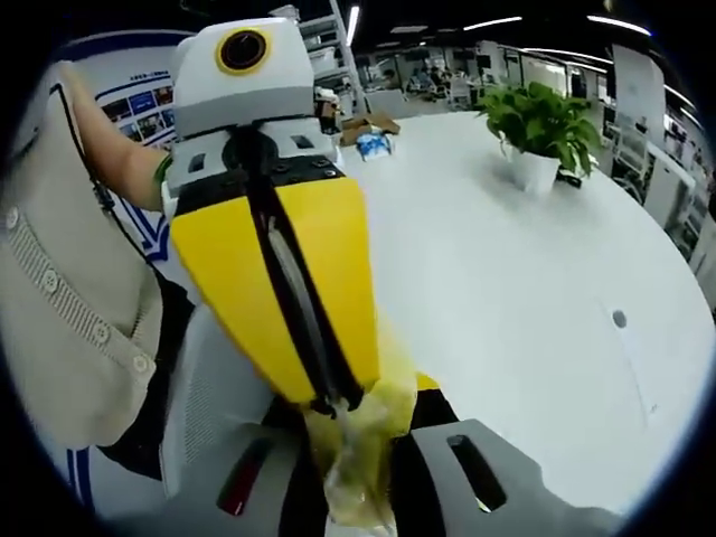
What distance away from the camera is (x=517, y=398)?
0.23m

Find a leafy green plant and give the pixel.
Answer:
[539, 114]

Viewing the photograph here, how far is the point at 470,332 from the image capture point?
12.88 inches

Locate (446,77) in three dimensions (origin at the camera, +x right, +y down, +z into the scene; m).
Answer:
(2.079, -4.445, 4.025)

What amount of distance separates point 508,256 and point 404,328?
0.848 feet

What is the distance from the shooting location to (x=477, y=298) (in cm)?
36.6

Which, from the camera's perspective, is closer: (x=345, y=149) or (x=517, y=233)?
(x=517, y=233)

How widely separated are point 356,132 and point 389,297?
1.05 m

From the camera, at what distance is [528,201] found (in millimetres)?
506

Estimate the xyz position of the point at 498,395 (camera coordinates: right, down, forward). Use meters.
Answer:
(0.190, 0.180, 0.246)

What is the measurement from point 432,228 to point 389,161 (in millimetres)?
483

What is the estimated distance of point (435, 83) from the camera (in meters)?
4.23

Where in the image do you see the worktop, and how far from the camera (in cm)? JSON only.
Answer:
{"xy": [503, 291], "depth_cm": 35.8}

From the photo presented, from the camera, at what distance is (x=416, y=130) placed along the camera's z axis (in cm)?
116.2

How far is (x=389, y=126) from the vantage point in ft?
3.72

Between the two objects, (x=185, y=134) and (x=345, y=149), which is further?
(x=345, y=149)

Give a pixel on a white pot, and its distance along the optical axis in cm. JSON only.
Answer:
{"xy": [535, 170], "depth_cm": 46.3}

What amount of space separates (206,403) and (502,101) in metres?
0.86

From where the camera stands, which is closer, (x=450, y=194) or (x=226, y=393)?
(x=226, y=393)

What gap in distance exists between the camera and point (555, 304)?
0.30m
